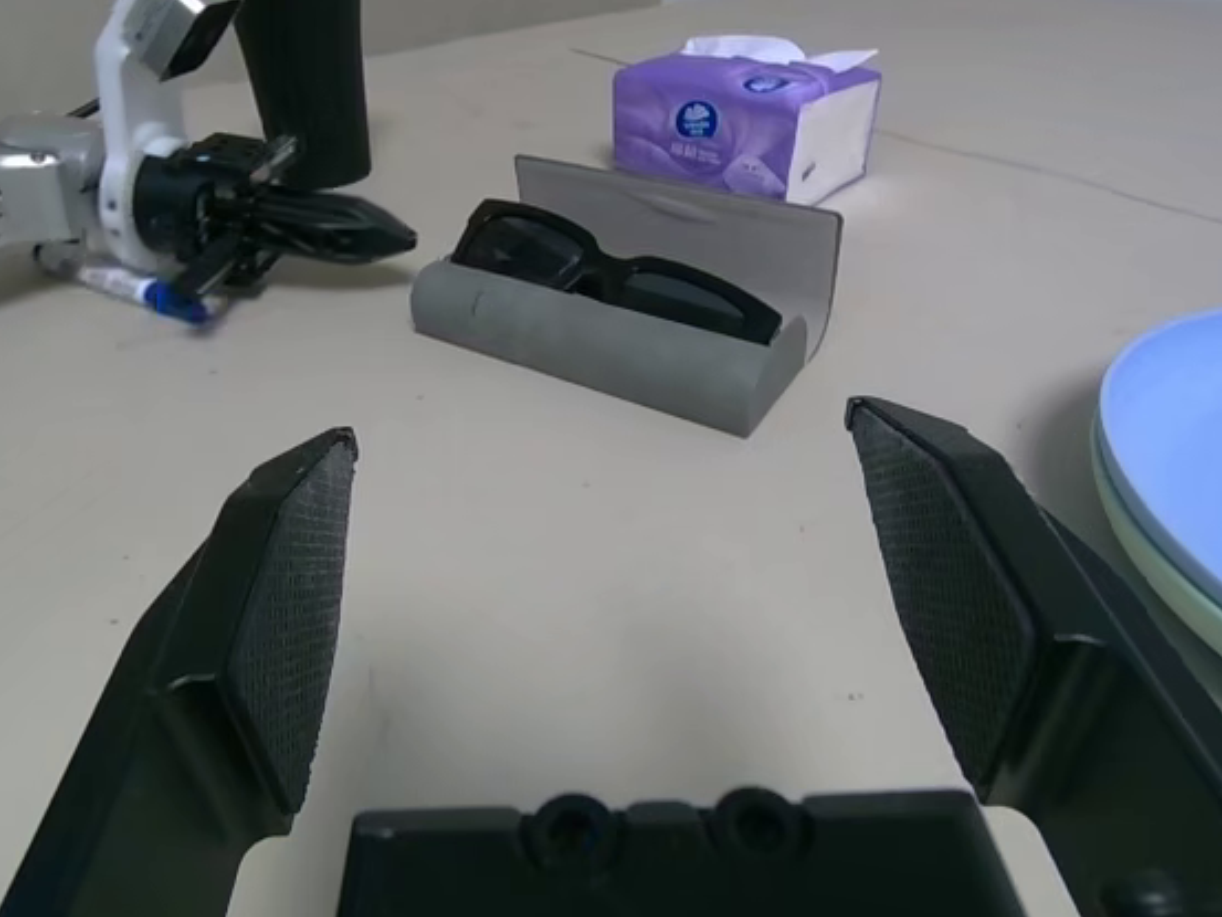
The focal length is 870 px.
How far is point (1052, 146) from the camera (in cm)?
53.8
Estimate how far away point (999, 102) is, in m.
0.623
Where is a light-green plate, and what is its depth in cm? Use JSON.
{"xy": [1212, 622], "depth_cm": 19.8}
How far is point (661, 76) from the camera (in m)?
0.480
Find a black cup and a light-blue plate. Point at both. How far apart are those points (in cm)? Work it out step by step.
Black cup: at (297, 23), depth ≈ 47.4 cm
Light-blue plate: at (1176, 394), depth ≈ 27.5 cm
Offset in the image plane ≈ 39.4 cm
Depth offset = 47.4 - 27.5 = 19.9 cm
Total distance = √(offset in the image plane² + depth offset²) = √(39.4² + 19.9²) = 44.1 cm
